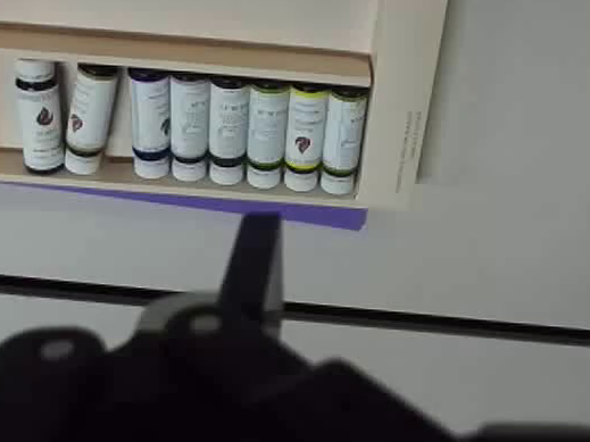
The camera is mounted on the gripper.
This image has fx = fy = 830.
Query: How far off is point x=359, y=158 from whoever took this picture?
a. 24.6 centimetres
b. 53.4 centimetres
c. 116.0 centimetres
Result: b. 53.4 centimetres
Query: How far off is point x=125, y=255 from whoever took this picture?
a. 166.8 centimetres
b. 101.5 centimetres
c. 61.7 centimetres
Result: c. 61.7 centimetres
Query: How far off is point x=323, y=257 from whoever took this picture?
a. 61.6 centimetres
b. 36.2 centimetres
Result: a. 61.6 centimetres
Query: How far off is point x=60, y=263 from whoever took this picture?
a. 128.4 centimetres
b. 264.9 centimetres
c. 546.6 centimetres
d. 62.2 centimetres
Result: d. 62.2 centimetres
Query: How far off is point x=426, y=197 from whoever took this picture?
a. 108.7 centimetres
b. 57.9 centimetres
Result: b. 57.9 centimetres
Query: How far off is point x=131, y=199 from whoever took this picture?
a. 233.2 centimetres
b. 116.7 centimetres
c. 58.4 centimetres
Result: c. 58.4 centimetres
